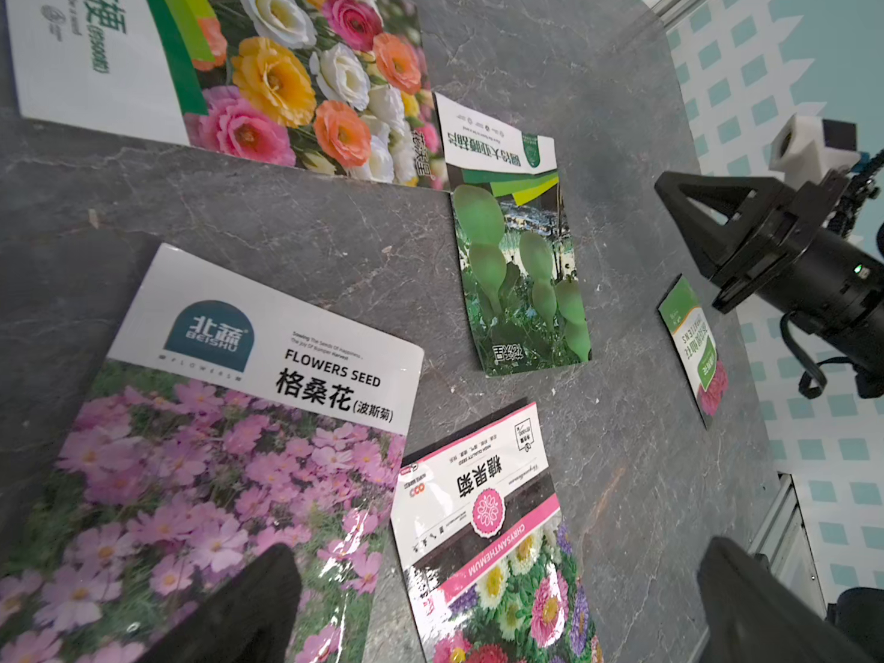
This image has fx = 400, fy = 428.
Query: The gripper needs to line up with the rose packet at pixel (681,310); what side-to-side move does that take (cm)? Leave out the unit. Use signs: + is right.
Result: 21.3
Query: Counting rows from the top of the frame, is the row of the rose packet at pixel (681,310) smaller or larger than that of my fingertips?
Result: smaller
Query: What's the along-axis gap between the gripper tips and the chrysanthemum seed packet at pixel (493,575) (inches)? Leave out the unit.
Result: 3.2
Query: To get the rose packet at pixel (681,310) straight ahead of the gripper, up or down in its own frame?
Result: down
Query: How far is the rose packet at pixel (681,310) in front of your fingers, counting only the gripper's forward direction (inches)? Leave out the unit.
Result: 14.4
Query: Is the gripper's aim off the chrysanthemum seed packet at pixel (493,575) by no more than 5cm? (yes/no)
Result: no
